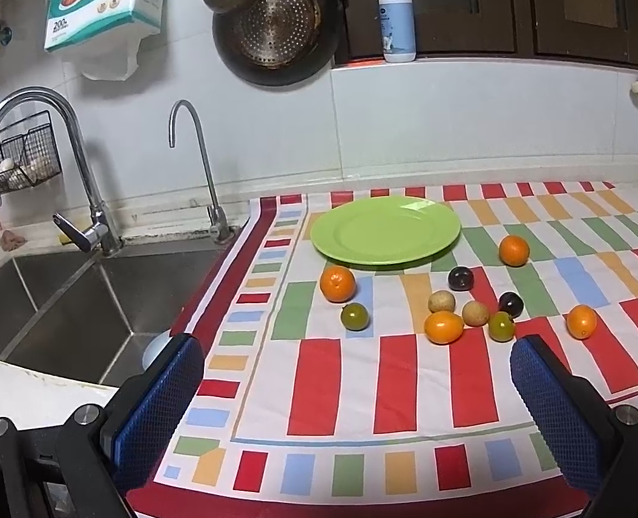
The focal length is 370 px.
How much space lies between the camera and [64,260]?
69.5 cm

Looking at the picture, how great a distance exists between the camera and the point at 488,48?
1.894 feet

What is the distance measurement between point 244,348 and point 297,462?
0.494 feet

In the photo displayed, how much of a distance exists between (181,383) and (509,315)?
337 millimetres

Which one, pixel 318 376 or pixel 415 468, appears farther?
pixel 318 376

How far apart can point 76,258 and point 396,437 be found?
2.471 feet

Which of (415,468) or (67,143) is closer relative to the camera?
(415,468)

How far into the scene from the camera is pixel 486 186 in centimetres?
63.3

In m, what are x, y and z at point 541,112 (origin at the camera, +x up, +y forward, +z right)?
(0.272, 0.568, 0.415)

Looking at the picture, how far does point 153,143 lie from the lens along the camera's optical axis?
2.221ft

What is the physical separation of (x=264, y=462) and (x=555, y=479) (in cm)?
21.4

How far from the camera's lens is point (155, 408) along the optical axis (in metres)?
0.080

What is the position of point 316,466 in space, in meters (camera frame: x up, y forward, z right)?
(-0.155, 0.247, -0.005)

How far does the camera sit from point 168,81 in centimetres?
61.0

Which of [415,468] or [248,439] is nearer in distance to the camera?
[415,468]

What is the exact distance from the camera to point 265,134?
65.0 centimetres

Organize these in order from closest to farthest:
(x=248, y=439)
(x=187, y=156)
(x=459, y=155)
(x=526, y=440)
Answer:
(x=526, y=440), (x=248, y=439), (x=459, y=155), (x=187, y=156)

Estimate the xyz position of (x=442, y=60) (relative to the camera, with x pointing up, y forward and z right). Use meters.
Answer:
(0.350, 0.561, 0.213)

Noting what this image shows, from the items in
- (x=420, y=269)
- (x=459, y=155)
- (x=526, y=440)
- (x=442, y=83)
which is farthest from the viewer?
(x=459, y=155)

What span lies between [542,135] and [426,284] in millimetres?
432

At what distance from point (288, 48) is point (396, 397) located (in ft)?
1.725

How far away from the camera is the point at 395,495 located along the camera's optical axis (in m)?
0.214

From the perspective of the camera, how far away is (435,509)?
198 mm
